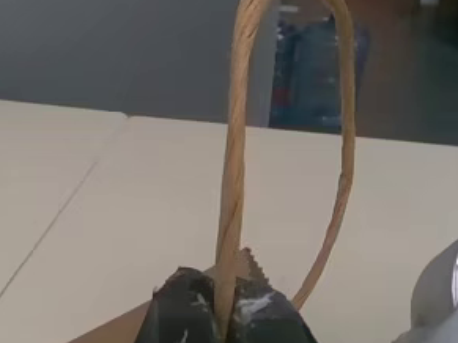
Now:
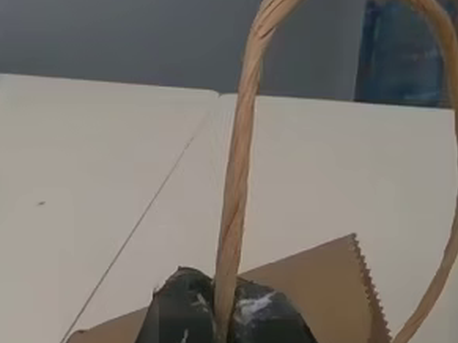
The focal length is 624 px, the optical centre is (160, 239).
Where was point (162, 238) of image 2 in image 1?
[60, 258]
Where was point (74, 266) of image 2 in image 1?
out of view
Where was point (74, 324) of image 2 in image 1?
out of view
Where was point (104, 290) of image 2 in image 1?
out of view
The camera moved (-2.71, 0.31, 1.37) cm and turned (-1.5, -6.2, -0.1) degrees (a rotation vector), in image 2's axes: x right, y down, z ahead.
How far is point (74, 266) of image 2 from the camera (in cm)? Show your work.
In image 1: out of view, so can't triangulate
Estimated depth: about 45.4 cm
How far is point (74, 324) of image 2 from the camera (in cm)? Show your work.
In image 1: out of view, so can't triangulate
Estimated depth: about 40.3 cm
